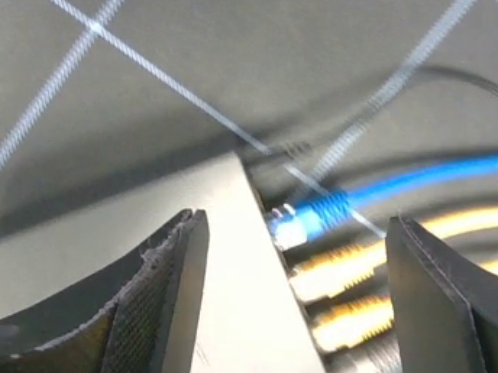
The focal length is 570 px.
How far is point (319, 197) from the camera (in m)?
0.25
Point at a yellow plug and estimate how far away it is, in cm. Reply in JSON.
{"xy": [327, 275], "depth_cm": 24.2}
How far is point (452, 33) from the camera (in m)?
0.23
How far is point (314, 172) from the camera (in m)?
0.24
